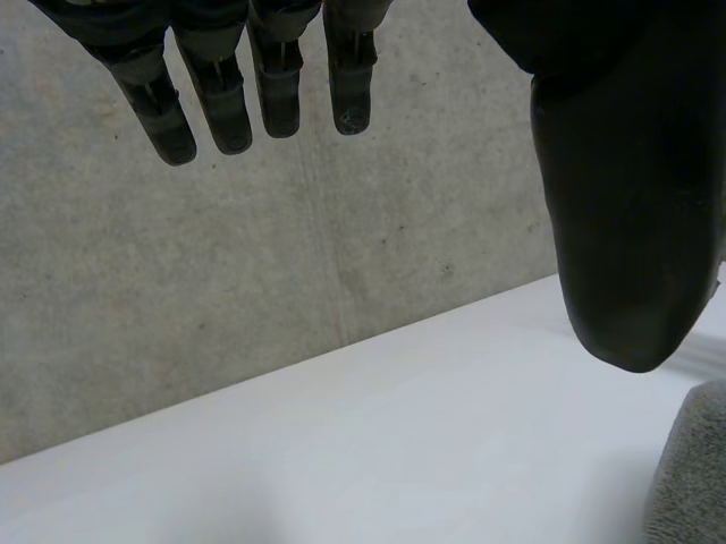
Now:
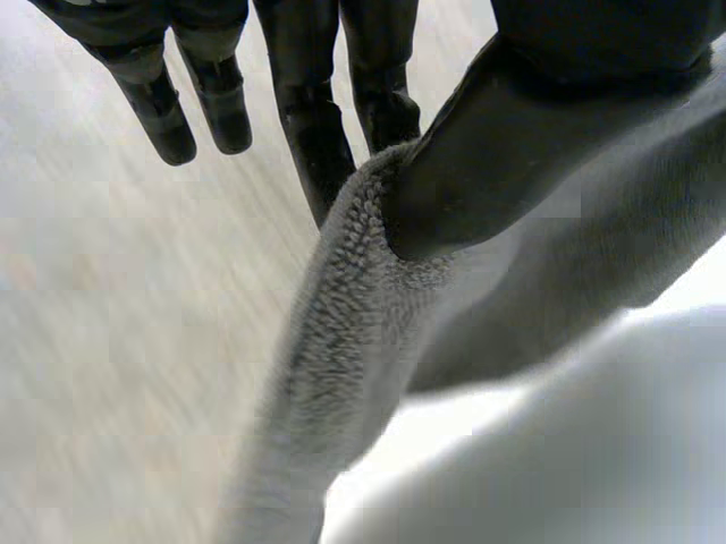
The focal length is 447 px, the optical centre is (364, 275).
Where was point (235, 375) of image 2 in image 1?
[213, 256]
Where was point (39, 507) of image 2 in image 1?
[10, 301]
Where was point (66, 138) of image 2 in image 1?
out of view
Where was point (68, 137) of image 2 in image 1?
out of view
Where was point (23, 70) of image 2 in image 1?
out of view
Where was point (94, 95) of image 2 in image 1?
out of view
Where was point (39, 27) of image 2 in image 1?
out of view
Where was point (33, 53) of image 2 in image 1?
out of view
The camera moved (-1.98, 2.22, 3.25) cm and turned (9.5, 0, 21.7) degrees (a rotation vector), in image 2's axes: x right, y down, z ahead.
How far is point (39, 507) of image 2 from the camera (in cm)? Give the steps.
In image 1: (10, 301)
Lens distortion: small
Without the rotation = (10, 301) rotated by (-9.5, 0, -21.7) degrees = (43, 512)
Disparity in y = 512 − 507 = 5 px, too small to triangulate
Depth by eye ≈ 49.4 cm
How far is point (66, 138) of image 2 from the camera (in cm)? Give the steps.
In image 1: out of view, so can't triangulate
Depth by eye ≈ 56.0 cm
